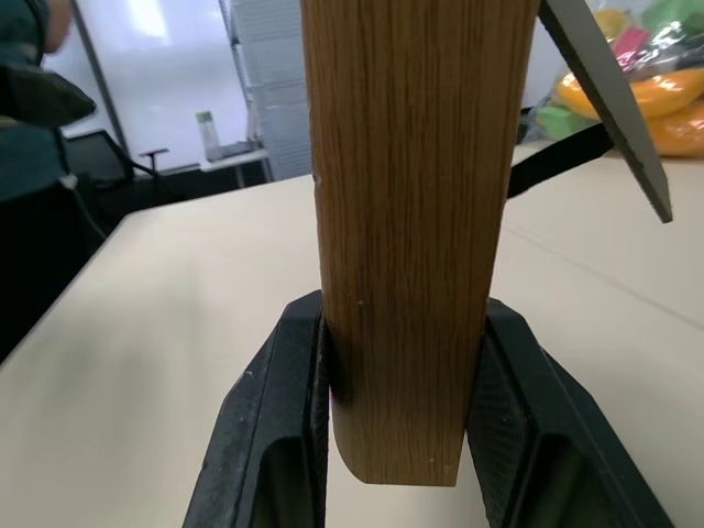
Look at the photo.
- viewer distance to the point at (367, 439) (m): 0.09
- the point at (323, 369) camera distance (m): 0.07
- depth to the point at (404, 35) (m): 0.06
- the point at (363, 96) vs the point at (416, 425) closest: point at (363, 96)
- the point at (273, 369) depth (m): 0.07
- the point at (474, 260) depth from viewpoint (m): 0.07
- the point at (416, 425) to the point at (323, 369) dist (m): 0.03
